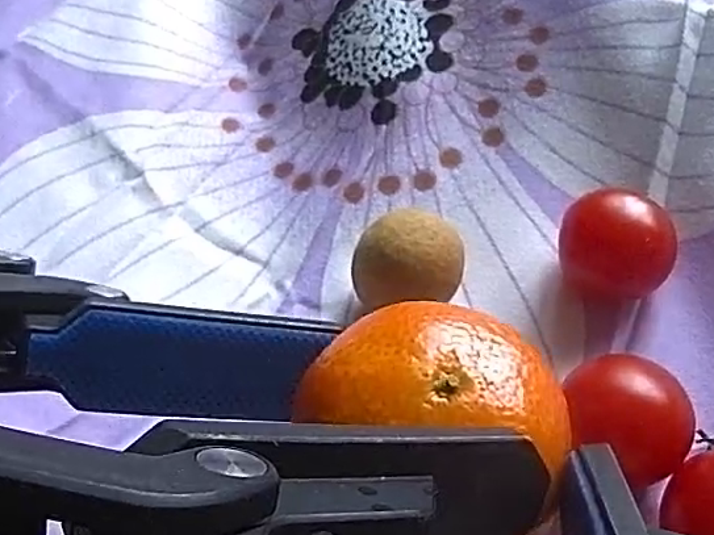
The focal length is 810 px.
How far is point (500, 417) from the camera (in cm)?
11.1
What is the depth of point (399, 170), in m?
0.22
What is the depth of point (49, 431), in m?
0.17
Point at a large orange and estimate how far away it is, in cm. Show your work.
Pixel: (418, 362)
Edges: (331, 342), (570, 440)
Size in the image = √((570 - 331)² + (440 - 342)²) = 258 px
Physical size ≈ 3.8 cm
Depth = focal length · physical size / size in the image = 810 · 3.8 / 258 = 11.9 cm
